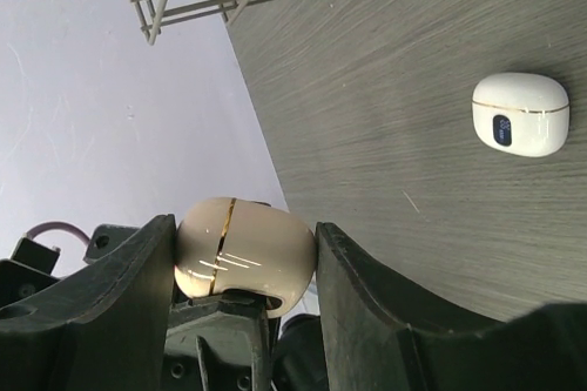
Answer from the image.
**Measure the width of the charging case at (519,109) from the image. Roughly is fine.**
~5 centimeters

